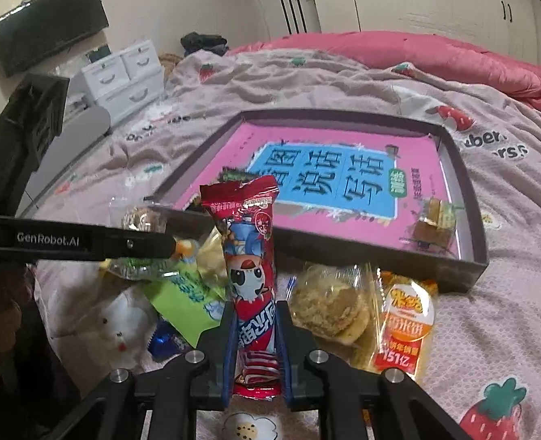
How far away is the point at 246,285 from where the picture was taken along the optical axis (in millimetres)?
104

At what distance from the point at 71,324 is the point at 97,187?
0.258m

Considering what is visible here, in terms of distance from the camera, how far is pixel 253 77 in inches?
21.17

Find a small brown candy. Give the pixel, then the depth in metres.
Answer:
[433, 220], 0.158 metres

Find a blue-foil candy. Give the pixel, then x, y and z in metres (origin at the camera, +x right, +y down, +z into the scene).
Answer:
[163,340], at (-0.074, 0.083, 0.148)

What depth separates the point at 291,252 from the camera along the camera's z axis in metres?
0.185

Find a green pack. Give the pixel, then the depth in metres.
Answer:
[183, 297], 0.156 metres

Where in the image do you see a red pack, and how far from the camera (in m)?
[250,260], 0.105 m

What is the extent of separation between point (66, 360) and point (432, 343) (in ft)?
1.017

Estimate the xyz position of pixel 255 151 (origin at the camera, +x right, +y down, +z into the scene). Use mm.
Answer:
(-19, -89, 318)

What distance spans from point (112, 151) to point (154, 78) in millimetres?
1241

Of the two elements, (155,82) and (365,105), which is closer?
(365,105)

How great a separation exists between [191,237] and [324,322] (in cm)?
14.8

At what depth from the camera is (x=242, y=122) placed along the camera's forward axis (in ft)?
1.211

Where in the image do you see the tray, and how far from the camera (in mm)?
(467, 188), 178 mm

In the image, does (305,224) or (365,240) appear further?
(305,224)

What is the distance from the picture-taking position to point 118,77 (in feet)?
3.502

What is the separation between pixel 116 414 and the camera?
0.040 m

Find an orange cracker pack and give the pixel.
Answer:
[402, 321]

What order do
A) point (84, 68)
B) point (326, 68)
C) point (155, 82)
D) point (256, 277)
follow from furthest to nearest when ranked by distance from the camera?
point (155, 82) > point (84, 68) > point (326, 68) > point (256, 277)

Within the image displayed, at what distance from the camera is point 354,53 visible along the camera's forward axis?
1.767ft

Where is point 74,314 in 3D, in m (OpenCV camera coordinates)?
(-0.202, 0.092, 0.184)

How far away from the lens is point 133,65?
3.702 feet
